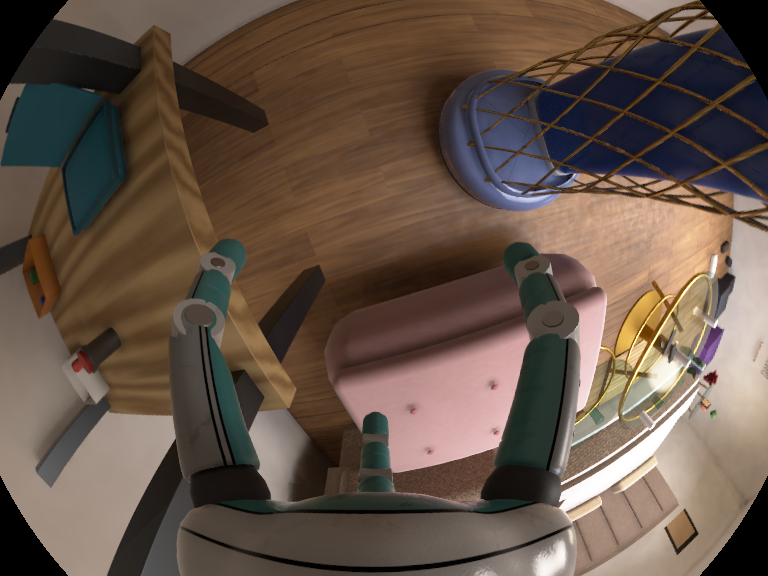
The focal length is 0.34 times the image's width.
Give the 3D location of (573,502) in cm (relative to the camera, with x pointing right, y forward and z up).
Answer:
(192.7, 144.0, -218.1)

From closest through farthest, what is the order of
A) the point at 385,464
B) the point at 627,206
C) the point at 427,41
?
the point at 385,464 < the point at 427,41 < the point at 627,206

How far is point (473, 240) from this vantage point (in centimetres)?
104.1

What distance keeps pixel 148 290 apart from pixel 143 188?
128 millimetres

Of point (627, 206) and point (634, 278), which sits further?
point (634, 278)

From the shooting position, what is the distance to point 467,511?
2.5 centimetres

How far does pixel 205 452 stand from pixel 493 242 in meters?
1.155

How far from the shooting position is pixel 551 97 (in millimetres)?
525

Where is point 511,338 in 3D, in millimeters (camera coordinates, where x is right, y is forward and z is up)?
(346, 631, -137)

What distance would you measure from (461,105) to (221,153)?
0.993 meters

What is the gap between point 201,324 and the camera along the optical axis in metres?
0.061

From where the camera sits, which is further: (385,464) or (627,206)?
(627,206)

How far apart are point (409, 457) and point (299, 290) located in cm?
75.8

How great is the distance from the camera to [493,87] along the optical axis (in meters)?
0.572

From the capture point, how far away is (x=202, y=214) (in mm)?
229

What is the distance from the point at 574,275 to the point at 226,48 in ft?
5.689

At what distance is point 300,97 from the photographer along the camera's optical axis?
2.642 feet

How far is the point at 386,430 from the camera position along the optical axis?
0.154 metres

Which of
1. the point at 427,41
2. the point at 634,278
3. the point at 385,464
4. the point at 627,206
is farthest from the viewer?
the point at 634,278

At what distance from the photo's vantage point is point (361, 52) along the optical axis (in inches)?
28.92

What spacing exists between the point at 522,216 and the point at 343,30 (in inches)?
44.85

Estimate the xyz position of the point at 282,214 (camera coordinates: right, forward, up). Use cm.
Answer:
(-42.4, 98.9, 30.7)

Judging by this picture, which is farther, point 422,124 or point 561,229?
point 561,229
